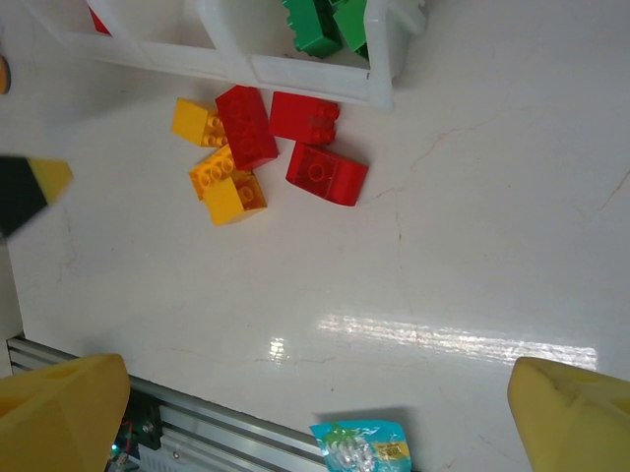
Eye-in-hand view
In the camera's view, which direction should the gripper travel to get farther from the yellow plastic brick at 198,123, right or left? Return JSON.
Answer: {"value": "right"}
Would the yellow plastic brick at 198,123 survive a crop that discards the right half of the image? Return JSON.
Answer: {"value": "yes"}
